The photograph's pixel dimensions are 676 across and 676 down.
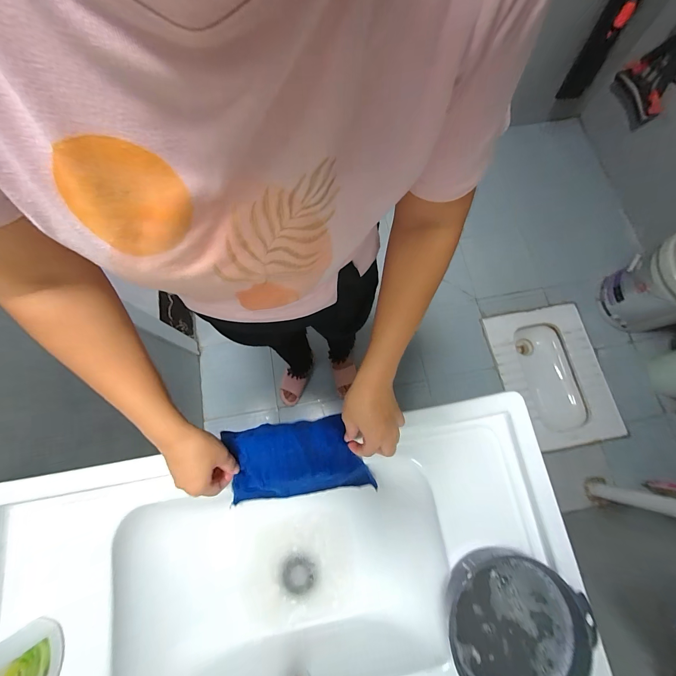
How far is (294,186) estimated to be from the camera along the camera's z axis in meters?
0.188

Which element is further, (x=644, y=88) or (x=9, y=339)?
(x=644, y=88)

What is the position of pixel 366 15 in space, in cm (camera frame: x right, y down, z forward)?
(1.3, -14.4, 14.0)

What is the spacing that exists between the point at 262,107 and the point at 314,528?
0.630 metres

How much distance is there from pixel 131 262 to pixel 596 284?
1825 mm

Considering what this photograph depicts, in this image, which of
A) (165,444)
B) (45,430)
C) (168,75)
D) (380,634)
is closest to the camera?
(168,75)

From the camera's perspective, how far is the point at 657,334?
1233mm

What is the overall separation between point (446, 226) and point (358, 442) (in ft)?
0.983

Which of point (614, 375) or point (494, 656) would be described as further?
point (614, 375)

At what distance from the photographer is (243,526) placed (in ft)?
1.908

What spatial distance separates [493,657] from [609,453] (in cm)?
126.0

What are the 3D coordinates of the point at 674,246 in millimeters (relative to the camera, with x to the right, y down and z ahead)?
(1181, -322, 1081)

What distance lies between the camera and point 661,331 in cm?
122.0

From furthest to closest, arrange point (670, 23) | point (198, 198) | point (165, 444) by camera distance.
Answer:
point (670, 23) > point (165, 444) > point (198, 198)

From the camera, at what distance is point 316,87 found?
6.08 inches

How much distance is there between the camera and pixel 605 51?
3.966 ft

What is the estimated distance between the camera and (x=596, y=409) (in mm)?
1307

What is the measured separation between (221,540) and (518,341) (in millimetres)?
1455

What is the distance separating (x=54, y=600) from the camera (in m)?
0.474

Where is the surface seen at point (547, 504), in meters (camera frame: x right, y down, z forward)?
(0.305, 0.241, 0.453)

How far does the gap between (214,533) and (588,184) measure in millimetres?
1823

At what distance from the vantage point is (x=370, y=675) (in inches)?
18.00

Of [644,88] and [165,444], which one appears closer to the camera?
[165,444]
